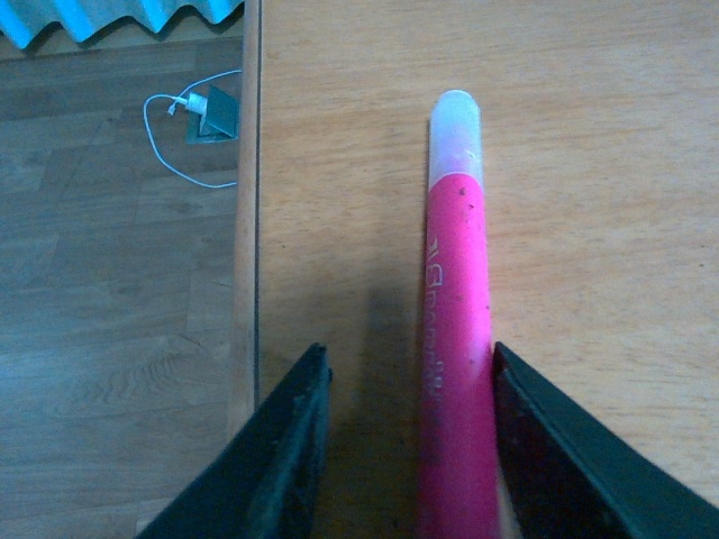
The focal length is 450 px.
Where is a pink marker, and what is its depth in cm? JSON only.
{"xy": [456, 337], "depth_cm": 9.9}
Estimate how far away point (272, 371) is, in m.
0.11
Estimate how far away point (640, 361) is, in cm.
10.8
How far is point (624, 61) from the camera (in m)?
0.17
